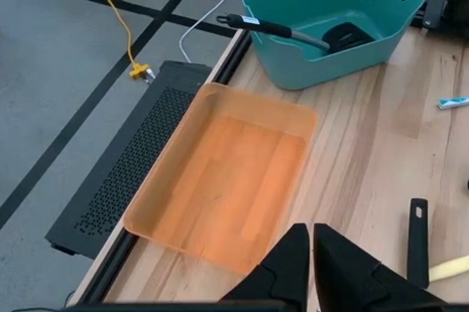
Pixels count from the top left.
the orange tray real width: 19.6 cm
foreground pick, the orange tray vs the black-handled utensil at [344, 36]: The orange tray
range the orange tray at [210, 201] to the black-handled utensil at [344, 36]: 41.1 cm
